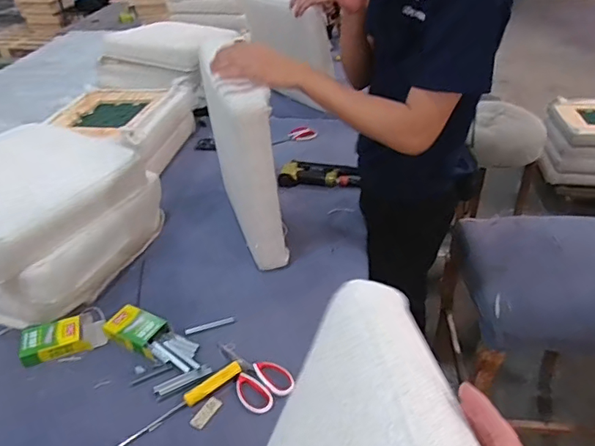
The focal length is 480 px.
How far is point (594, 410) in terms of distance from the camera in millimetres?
1861

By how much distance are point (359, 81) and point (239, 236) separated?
47.8 centimetres

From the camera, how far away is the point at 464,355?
143.9 centimetres

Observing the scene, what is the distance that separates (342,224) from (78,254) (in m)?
0.651

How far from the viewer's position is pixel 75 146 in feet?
3.804

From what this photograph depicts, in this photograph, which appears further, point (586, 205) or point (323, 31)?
point (586, 205)

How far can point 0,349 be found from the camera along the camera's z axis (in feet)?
3.167

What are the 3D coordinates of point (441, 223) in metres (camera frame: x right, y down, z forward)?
(0.349, 0.001, 1.159)

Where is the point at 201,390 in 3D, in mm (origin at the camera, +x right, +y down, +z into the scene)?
(-172, 299, 854)

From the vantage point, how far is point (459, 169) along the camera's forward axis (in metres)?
1.080

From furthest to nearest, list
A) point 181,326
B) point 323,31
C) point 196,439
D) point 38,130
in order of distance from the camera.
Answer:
point 323,31, point 38,130, point 181,326, point 196,439

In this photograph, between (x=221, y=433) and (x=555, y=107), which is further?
(x=555, y=107)

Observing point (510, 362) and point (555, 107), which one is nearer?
point (510, 362)

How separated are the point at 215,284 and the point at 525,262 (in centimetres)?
80.3

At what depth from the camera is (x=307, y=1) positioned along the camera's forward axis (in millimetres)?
1588

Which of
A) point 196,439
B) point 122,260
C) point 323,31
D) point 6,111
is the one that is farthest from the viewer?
point 6,111

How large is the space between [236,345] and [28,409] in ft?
1.277

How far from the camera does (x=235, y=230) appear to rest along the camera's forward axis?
48.54 inches

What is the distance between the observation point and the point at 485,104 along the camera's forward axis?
71.93 inches

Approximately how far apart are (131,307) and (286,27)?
1.153m

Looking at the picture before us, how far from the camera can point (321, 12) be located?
1.648 metres

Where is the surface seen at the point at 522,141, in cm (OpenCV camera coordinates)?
(82.0, -29.6, 174.5)

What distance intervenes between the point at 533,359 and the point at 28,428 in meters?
1.586
